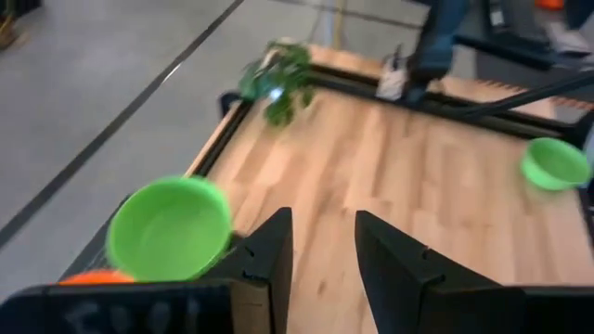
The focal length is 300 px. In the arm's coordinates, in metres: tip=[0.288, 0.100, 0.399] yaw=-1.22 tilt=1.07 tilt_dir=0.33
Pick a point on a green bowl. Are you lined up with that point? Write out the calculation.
Green bowl: pixel (170, 227)
Spot straight below the gripper: below the image
Error right in the image ≈ -0.156 m
Error up in the image ≈ 0.122 m
Image right, in the arm's axes = (cos(yaw), sin(yaw)) = (cos(-1.22), sin(-1.22)) = (0.344, -0.939)
Image up, in the arm's axes = (-sin(yaw), cos(yaw)) = (0.939, 0.344)
Move = error right * image right + error up * image up = -0.156 * (0.344, -0.939) + 0.122 * (0.939, 0.344) = (0.061, 0.188) m
New position = tip + move = (0.288, 0.100) + (0.061, 0.188) = (0.349, 0.288) m
Length of the move = sqrt(0.061^2 + 0.188^2) = 0.198 m
Lined up (within 0.02 m)? 0.198 >= 0.02, so no
